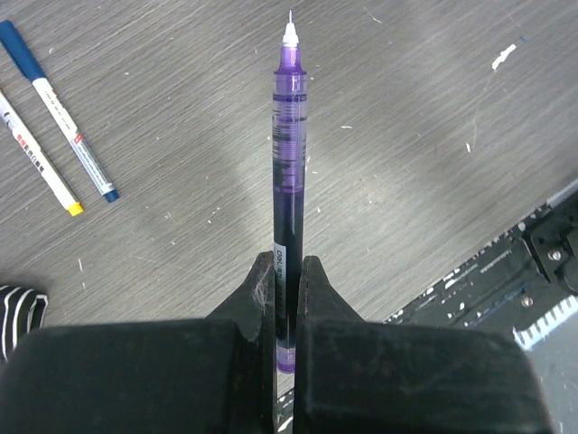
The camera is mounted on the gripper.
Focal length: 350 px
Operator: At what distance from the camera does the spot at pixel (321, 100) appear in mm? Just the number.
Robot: 303
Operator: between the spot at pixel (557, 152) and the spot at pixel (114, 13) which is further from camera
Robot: spot at pixel (557, 152)
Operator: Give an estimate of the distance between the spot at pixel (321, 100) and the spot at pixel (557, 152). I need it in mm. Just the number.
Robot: 254
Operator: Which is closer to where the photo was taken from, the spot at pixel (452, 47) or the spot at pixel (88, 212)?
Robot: spot at pixel (88, 212)
